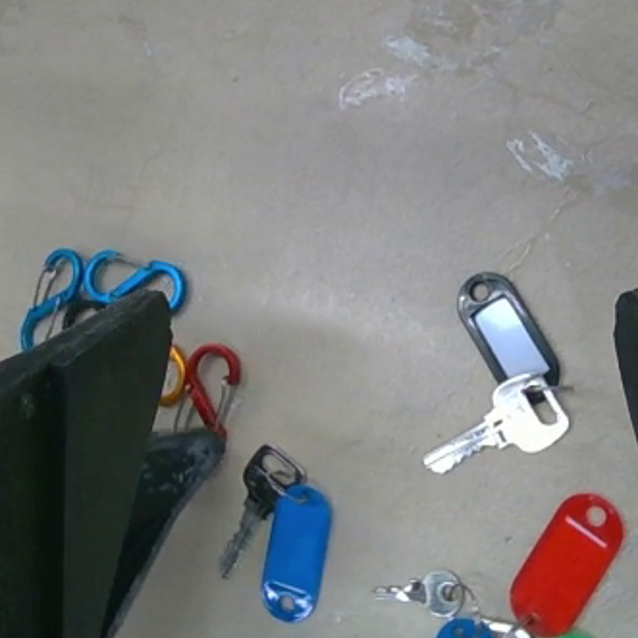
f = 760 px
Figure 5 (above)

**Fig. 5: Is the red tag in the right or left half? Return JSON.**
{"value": "right"}

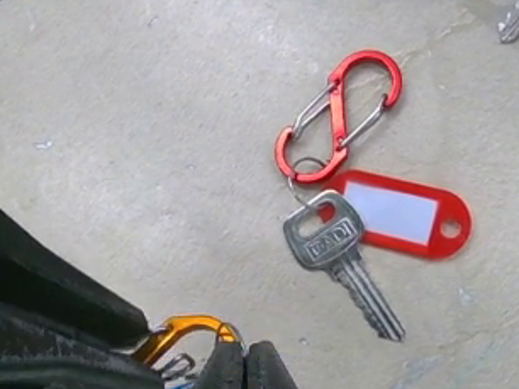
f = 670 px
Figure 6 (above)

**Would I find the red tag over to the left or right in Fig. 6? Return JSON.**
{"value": "right"}

